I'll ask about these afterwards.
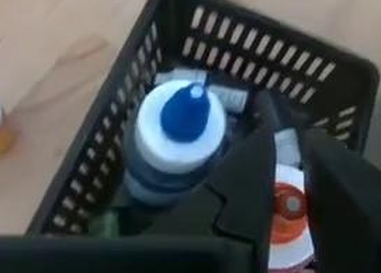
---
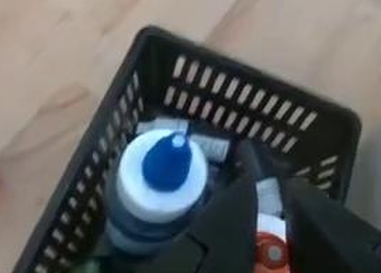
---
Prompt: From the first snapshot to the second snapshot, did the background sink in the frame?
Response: Yes

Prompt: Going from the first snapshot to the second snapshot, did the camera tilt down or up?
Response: Up

